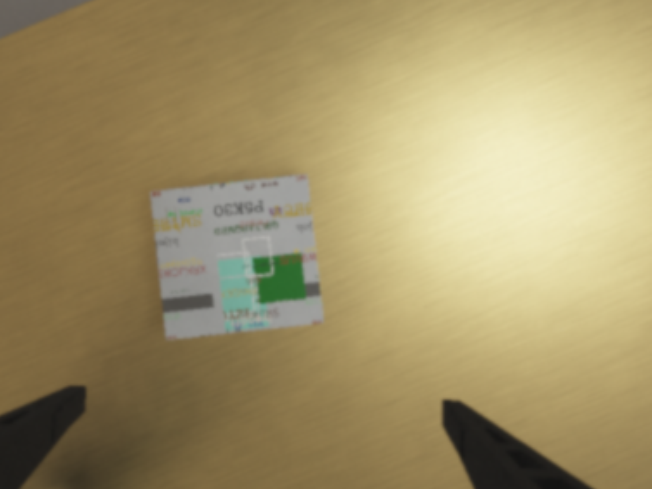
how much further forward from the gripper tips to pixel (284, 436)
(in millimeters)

273 mm

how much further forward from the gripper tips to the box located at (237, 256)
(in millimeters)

236 mm

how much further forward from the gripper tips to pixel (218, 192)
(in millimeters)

236 mm

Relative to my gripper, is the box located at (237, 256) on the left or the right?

Left

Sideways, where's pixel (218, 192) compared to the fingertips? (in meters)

0.051 m to the left

